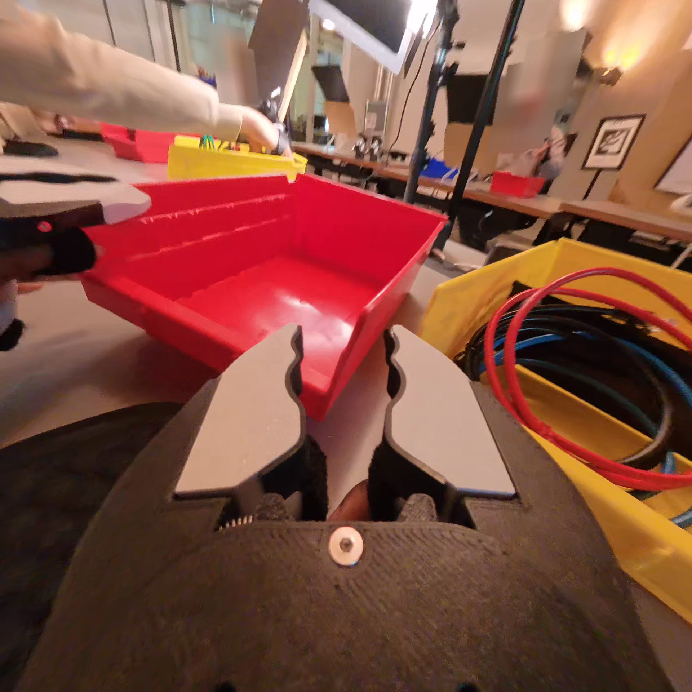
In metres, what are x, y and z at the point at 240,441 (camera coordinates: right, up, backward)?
(-0.026, -0.024, -0.073)

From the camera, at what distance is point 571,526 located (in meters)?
0.057

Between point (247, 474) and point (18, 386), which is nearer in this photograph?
point (247, 474)

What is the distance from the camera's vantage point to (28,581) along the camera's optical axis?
0.108 m

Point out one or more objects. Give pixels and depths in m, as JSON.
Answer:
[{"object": "yellow bin", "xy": [487, 296], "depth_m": 0.238}, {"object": "red bin", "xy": [300, 284], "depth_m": 0.357}]

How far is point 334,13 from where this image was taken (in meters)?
0.548

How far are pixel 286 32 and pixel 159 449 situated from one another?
1.108 metres

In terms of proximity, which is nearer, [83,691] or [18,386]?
[83,691]

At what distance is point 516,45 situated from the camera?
352.8 centimetres

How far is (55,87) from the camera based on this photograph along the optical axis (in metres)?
0.430

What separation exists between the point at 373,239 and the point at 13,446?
0.367m

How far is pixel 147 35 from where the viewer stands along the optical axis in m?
4.364

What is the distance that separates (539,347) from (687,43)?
8.754 feet

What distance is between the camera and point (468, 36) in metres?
3.839

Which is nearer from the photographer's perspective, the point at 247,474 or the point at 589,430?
the point at 247,474

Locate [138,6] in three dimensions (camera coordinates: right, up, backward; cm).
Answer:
(-300.1, 490.1, -419.4)

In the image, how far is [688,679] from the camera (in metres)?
0.127

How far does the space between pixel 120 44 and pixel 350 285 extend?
6.755 m
